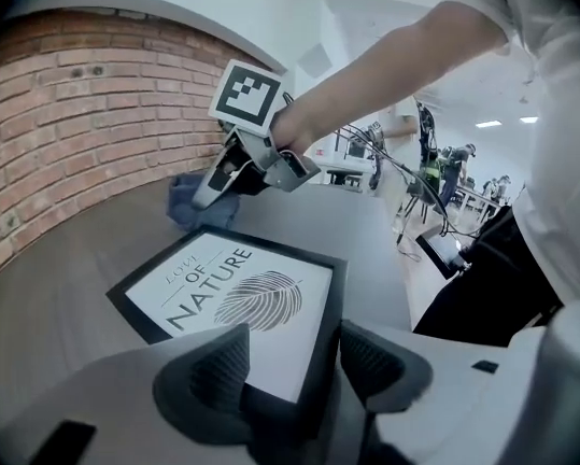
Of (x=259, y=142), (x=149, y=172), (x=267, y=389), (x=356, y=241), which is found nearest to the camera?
(x=267, y=389)

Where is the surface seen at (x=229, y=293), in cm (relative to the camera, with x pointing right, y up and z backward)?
(-5.3, -5.3, -13.2)

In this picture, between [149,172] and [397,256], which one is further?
[149,172]

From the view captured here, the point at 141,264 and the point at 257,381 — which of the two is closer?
the point at 257,381

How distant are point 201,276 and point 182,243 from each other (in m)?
0.073

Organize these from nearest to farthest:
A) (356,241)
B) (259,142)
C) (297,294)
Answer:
(297,294), (259,142), (356,241)

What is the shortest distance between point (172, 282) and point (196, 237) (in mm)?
82

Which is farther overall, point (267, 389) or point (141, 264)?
point (141, 264)

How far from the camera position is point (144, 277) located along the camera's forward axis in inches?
5.22

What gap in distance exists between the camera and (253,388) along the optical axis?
0.225 ft

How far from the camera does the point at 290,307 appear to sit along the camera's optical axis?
0.126 meters

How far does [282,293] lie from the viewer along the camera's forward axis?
0.138 metres

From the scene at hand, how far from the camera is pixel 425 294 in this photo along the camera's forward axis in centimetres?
112.9

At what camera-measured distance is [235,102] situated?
0.137m

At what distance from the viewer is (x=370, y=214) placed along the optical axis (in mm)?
332

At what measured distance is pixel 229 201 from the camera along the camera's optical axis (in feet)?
0.751

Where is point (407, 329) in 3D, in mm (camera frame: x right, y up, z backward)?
(105, -85, -111)

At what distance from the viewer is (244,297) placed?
0.130 metres

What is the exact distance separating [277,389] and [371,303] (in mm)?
112

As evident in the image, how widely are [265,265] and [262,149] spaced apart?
4.95 inches

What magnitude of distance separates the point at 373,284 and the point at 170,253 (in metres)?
0.236

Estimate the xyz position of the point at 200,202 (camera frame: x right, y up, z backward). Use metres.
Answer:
(-0.122, 0.042, -0.207)

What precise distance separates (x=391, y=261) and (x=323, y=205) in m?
0.199
